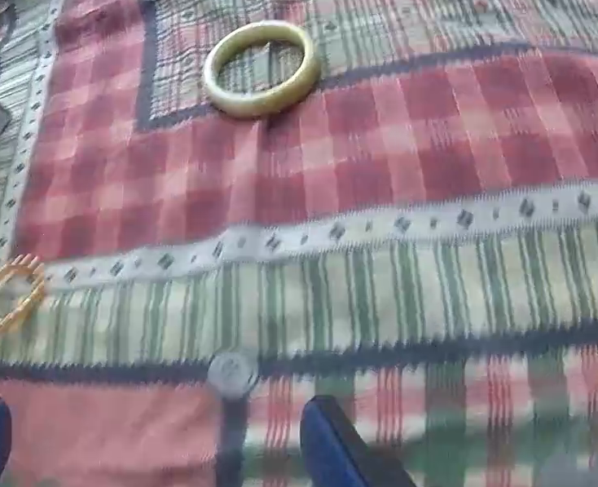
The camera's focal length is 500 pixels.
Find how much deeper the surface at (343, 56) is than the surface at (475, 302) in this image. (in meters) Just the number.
0.078
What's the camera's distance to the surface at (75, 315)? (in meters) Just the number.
0.266
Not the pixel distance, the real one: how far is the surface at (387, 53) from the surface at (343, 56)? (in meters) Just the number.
0.028
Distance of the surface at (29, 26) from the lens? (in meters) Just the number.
0.409
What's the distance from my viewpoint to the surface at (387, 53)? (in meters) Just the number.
0.294
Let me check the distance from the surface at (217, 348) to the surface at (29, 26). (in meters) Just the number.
0.385
